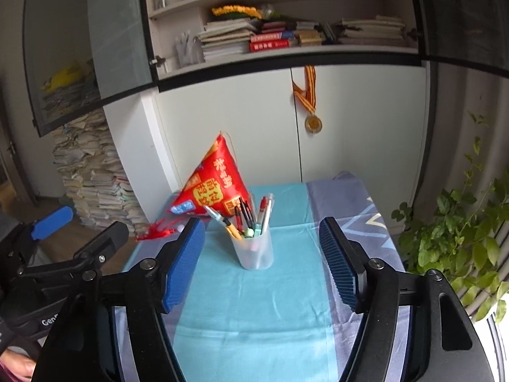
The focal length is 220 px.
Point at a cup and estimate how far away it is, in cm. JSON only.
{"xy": [253, 253], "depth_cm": 35.4}
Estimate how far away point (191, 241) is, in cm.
9.7
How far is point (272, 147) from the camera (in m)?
0.81
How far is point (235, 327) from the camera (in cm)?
27.4
